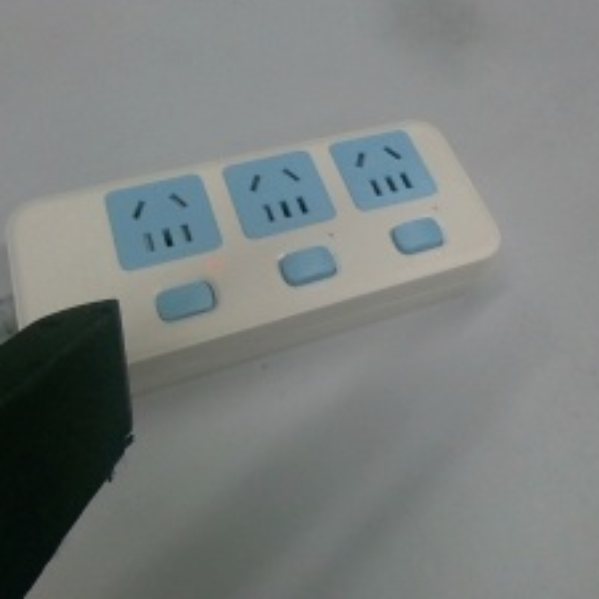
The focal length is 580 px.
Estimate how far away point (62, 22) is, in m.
0.28
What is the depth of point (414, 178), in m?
0.22
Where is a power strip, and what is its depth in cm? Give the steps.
Location: (253, 250)
Edges: (19, 310), (482, 204)
Size in the image = √((482 − 19)² + (310 − 204)²) = 475 px
Physical size ≈ 16.3 cm
Distance from the camera = focal length × physical size ÷ size in the image = 580 × 16.3 ÷ 475 = 19.9 cm
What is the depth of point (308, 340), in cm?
21.4
